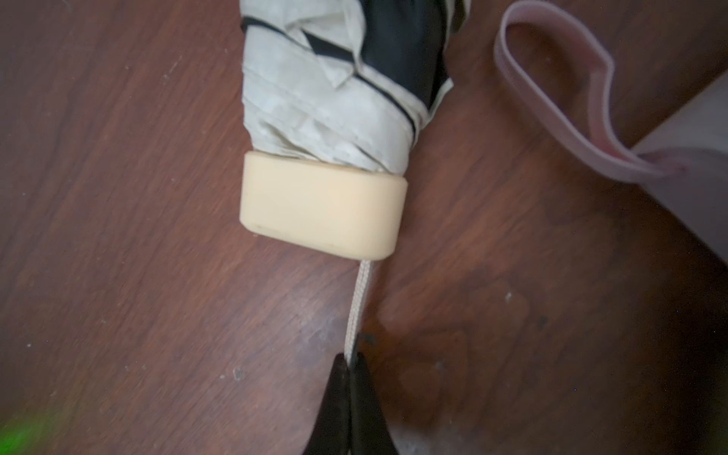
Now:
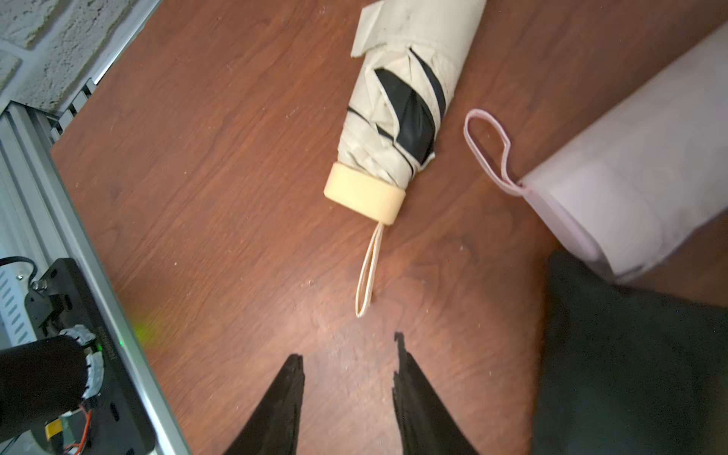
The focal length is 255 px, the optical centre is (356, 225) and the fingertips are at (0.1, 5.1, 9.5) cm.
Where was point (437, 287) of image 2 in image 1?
[467, 374]
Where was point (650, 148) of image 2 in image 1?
out of view
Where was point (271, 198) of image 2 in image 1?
[157, 226]
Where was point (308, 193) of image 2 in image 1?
[215, 211]
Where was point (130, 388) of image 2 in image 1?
out of view
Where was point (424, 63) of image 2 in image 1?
out of view
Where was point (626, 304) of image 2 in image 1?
out of view
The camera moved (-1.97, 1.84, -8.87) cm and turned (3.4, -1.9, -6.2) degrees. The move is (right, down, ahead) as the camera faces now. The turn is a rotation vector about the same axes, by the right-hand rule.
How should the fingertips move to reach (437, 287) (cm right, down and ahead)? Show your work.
In image 1: (467, 374)
Lens distortion: small
With the camera's turn undone = (467, 374) rotated by (-3.4, 1.9, 6.2) degrees = (463, 410)
Parallax in y = 410 - 287 = 123 px
Pixels from centre = 410 - 225 = 185 px
Depth = (focal length · move down - pixels from centre · move ahead) / parallax = (255 · 1.84 - 185 · (-8.87)) / 123 = (469.2 - (-1640.95)) / 123 = 2110.15 / 123 = 17.2 cm
Right of the camera ≈ 5.5 cm
Down from the camera ≈ 3.9 cm
Offset = (right, down, depth) - fingertips = (5.5, 3.9, 17.2) - (0.1, 5.1, 9.5) = (5.4, -1.2, 7.7) cm
Would the fingertips close on that exact spot? no
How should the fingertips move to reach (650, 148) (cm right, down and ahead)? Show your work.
In image 1: out of view, so can't triangulate
Depth by eye ≈ 11.7 cm
Right of the camera ≈ 13.5 cm
Down from the camera ≈ -3.3 cm
Offset = (right, down, depth) - fingertips = (13.5, -3.3, 11.7) - (0.1, 5.1, 9.5) = (13.4, -8.4, 2.2) cm
Would the fingertips close on that exact spot? no
